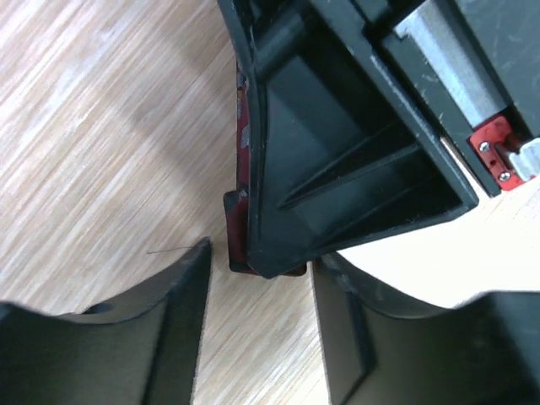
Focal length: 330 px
From the camera's viewpoint, the closer of the spot at pixel (438, 55) and the spot at pixel (166, 214) is the spot at pixel (438, 55).
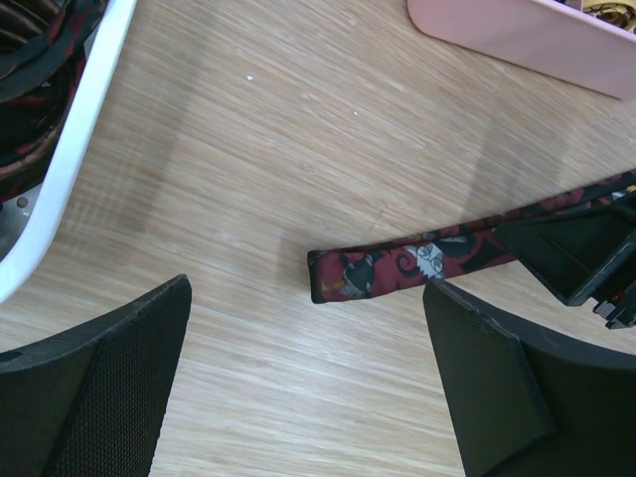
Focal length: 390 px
From the camera's viewpoint, the closer of the spot at pixel (114, 140) and the spot at pixel (452, 158) is the spot at pixel (114, 140).
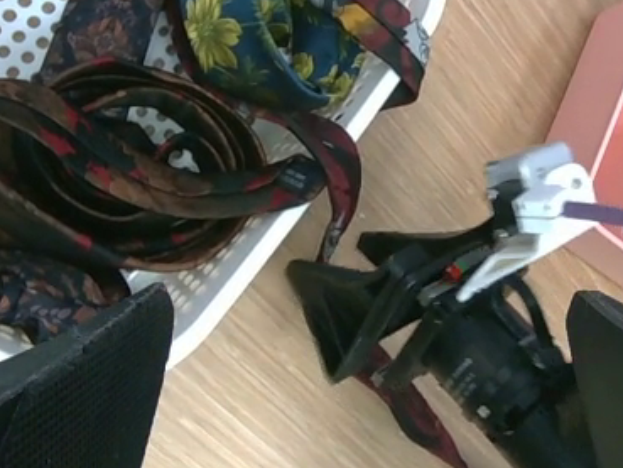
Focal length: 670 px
From the camera's viewpoint, the closer of the spot at pixel (612, 156) and the spot at pixel (108, 26) is the spot at pixel (108, 26).
